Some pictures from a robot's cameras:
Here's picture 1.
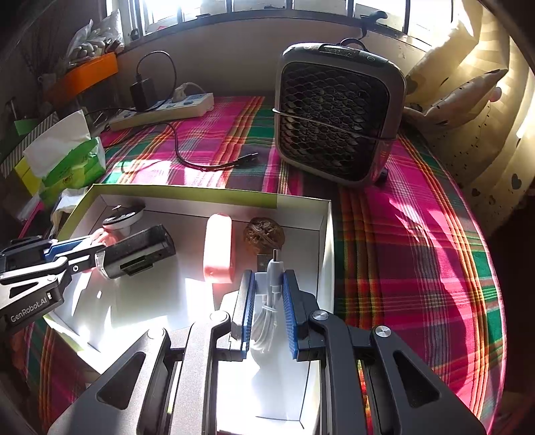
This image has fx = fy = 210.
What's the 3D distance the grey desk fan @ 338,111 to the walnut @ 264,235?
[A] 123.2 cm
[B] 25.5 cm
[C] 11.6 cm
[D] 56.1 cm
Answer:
C
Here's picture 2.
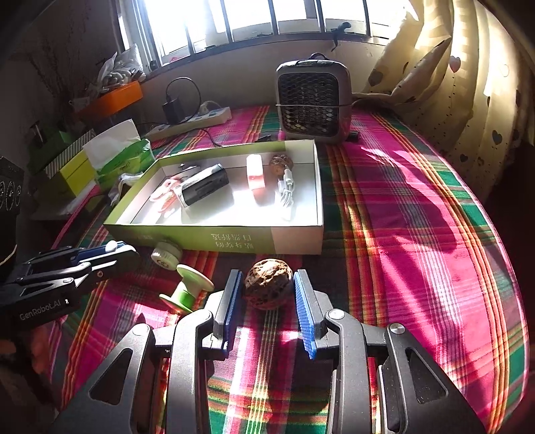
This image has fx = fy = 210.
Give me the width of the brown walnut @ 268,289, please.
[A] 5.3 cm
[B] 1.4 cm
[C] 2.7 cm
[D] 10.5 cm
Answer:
C
